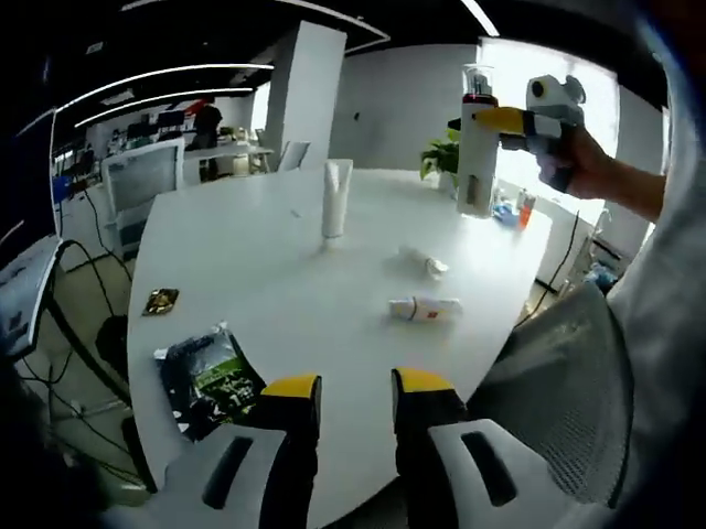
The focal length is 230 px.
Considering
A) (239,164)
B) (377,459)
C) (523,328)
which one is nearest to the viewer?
(377,459)

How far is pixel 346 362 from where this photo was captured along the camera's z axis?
25.8 cm

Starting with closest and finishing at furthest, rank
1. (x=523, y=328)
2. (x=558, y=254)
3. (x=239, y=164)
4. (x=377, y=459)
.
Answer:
(x=377, y=459) → (x=523, y=328) → (x=558, y=254) → (x=239, y=164)

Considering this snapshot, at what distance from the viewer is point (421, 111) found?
2366 mm

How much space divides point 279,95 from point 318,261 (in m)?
2.833

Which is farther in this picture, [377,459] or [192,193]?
[192,193]

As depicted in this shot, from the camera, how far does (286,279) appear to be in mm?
376

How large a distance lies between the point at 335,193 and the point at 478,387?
381 mm

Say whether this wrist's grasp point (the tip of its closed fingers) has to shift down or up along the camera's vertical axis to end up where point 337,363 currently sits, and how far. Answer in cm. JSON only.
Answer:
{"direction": "down", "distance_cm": 6.5}

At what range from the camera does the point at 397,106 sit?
8.312 feet

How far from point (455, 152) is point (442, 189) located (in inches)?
8.47

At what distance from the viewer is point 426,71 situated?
2094mm

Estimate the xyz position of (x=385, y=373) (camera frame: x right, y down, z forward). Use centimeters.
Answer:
(3.2, 12.6, 24.9)

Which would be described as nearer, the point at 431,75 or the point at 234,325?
the point at 234,325

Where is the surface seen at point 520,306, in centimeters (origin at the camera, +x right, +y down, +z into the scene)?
(33.0, 8.7, 38.7)

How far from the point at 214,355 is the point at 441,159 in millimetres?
1258

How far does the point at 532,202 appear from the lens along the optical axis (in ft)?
2.868

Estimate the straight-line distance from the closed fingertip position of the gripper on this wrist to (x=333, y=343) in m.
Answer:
0.164

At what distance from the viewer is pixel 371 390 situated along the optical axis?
228 mm

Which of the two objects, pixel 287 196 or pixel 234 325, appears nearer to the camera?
pixel 234 325

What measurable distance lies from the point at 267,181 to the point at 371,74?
2.984 m

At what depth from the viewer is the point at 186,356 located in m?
0.212

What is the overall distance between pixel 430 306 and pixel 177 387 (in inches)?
13.72

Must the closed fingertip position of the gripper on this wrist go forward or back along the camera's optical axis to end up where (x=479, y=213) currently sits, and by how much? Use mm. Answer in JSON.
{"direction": "forward", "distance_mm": 70}

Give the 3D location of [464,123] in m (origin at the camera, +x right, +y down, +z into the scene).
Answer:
(0.098, -0.128, 0.170)

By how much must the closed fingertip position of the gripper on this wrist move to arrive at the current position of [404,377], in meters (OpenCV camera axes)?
(0.024, 0.001, -0.028)

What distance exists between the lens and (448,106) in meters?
2.127
